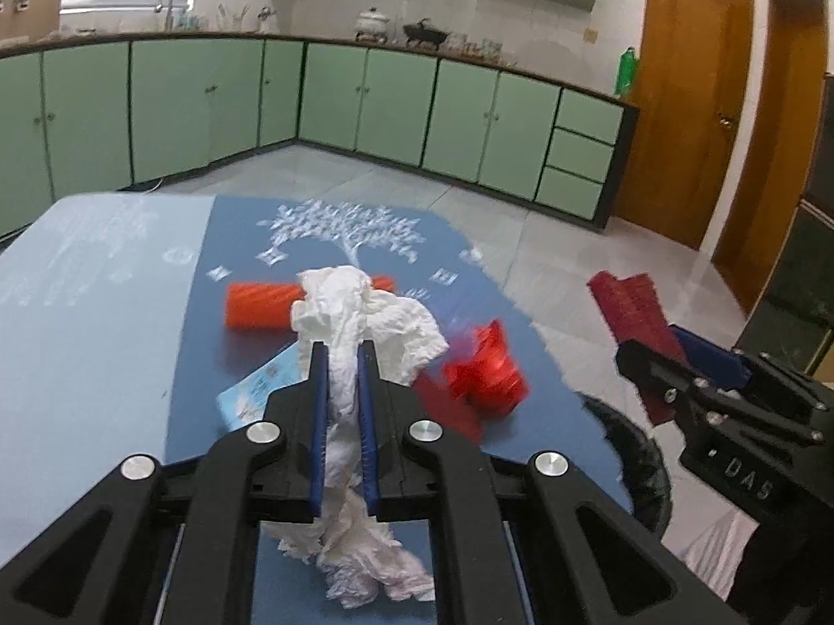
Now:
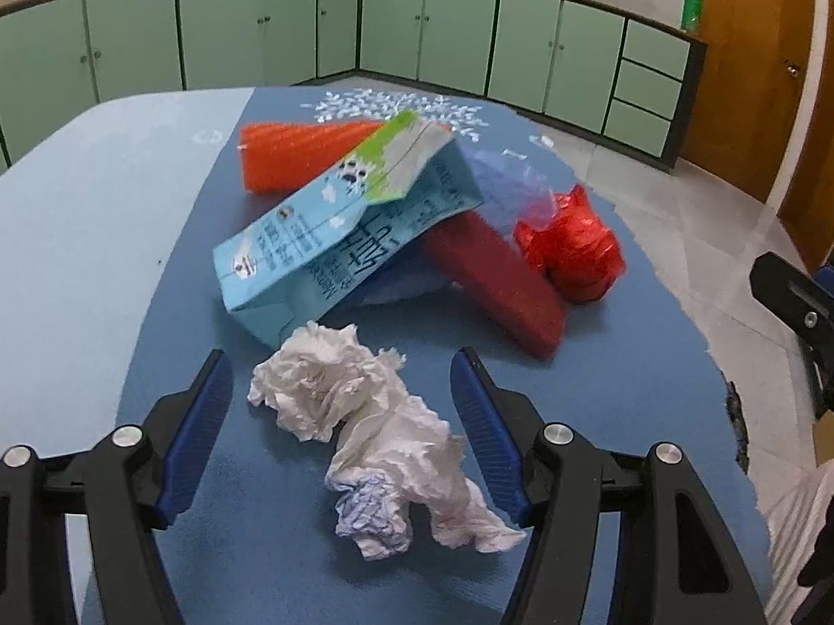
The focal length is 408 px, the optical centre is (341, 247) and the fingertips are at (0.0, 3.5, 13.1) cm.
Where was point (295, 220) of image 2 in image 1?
[281, 377]
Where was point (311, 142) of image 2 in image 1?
[285, 301]
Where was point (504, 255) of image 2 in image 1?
[434, 393]
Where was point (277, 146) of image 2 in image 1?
[258, 304]
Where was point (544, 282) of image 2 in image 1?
[464, 408]
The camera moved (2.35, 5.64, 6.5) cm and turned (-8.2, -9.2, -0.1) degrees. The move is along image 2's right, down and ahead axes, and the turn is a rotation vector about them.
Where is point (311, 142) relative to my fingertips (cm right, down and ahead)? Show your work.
Same point in image 1: (285, 301)
Lens distortion: small
Without the rotation = (285, 301) rotated by (8.2, 9.2, 0.1) degrees = (351, 242)
Disparity in y = 242 − 142 = 100 px
Pixels from centre = 242 − 247 = -5 px
Depth = (focal length × move down − pixels from centre × move ahead) ÷ disparity = (408 × 5.64 − (-5) × 6.5) ÷ 100 = (2301.12 − (-32.5)) ÷ 100 = 2333.62 ÷ 100 = 23.3 cm
Right of the camera ≈ -1.8 cm
Down from the camera ≈ -6.2 cm
From the fingertips = (right, down, depth) − fingertips = (-1.8, -6.2, 23.3) − (0.0, 3.5, 13.1) = (-1.8, -9.7, 10.2) cm
Between the fingers? no
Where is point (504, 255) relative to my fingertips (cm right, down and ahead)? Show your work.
Same point in image 1: (434, 393)
Lens distortion: too large to triangulate
Depth by eye ≈ 18.4 cm
Right of the camera ≈ 7.8 cm
Down from the camera ≈ 0.3 cm
From the fingertips = (right, down, depth) − fingertips = (7.8, 0.3, 18.4) − (0.0, 3.5, 13.1) = (7.8, -3.2, 5.3) cm
Between the fingers? no
